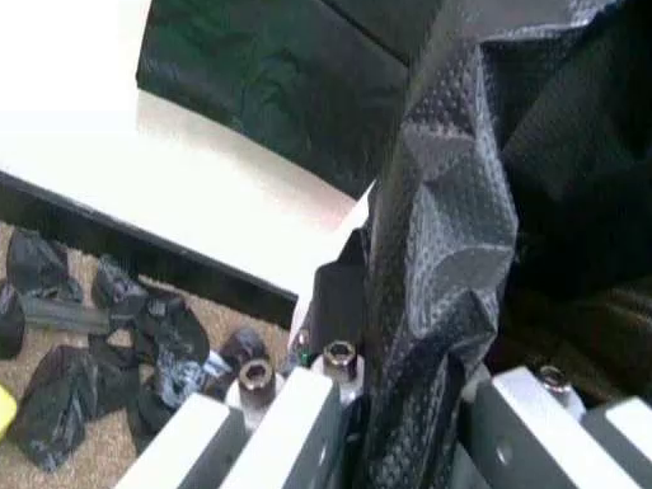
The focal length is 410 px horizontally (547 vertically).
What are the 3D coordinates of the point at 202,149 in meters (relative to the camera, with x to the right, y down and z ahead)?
(-0.130, -0.075, 0.443)

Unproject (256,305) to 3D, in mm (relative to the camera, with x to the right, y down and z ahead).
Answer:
(-96, 64, 574)

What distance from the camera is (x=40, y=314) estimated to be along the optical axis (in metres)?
0.417

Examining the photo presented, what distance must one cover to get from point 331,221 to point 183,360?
0.214 m

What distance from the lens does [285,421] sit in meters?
0.076

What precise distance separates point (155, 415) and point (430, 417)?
0.425m

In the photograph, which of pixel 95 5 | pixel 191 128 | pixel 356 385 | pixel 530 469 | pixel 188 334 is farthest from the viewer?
pixel 188 334

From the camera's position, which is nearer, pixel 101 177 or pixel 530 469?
pixel 530 469

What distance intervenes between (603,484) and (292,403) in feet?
0.172

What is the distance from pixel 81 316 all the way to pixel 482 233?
0.470m

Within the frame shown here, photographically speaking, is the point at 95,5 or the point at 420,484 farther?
the point at 95,5

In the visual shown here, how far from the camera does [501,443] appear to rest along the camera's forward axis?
0.079m

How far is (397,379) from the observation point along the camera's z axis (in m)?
0.082

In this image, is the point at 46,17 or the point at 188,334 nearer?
the point at 46,17

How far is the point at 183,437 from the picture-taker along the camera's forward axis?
2.95 inches

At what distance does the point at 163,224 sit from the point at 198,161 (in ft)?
0.274

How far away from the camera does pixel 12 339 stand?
1.274 feet

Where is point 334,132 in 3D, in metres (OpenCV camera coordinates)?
(0.009, -0.081, 0.404)

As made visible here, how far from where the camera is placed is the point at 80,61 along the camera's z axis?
0.381 m

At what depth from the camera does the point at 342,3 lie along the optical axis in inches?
13.76

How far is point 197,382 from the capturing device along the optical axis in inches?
19.08

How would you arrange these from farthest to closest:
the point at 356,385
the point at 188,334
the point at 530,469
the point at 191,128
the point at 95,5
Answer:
1. the point at 188,334
2. the point at 191,128
3. the point at 95,5
4. the point at 356,385
5. the point at 530,469
